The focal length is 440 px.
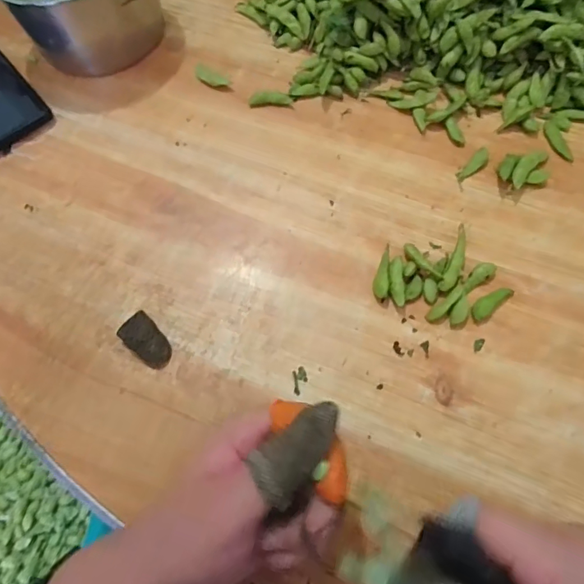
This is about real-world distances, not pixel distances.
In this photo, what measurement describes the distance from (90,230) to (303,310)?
0.19 metres

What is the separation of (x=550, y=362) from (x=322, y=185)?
8.37 inches

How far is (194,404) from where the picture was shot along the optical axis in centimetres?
31.2

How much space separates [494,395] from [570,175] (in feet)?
0.66

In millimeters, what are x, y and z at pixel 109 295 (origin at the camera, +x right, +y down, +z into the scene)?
(-141, 1, 340)

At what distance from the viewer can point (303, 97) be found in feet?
1.31

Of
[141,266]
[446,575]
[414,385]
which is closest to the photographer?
[446,575]

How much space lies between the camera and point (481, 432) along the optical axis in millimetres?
301

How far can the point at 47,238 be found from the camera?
358 mm

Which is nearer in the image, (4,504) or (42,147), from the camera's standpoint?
(42,147)

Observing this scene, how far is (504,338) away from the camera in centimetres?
32.2

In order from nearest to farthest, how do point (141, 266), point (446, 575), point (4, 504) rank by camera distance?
1. point (446, 575)
2. point (141, 266)
3. point (4, 504)

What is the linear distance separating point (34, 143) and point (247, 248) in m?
0.23

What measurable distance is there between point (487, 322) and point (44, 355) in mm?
322

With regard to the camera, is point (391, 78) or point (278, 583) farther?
point (391, 78)

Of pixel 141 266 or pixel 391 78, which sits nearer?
pixel 141 266

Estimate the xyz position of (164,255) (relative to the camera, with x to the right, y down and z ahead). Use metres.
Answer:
(-0.102, -0.031, 0.351)

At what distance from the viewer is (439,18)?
0.38 meters

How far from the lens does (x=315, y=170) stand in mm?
375

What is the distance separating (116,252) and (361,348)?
20.7 cm

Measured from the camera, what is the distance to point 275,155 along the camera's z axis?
1.249ft

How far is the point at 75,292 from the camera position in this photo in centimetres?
34.1

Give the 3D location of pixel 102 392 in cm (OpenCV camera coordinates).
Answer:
(-13.3, 6.9, 31.6)
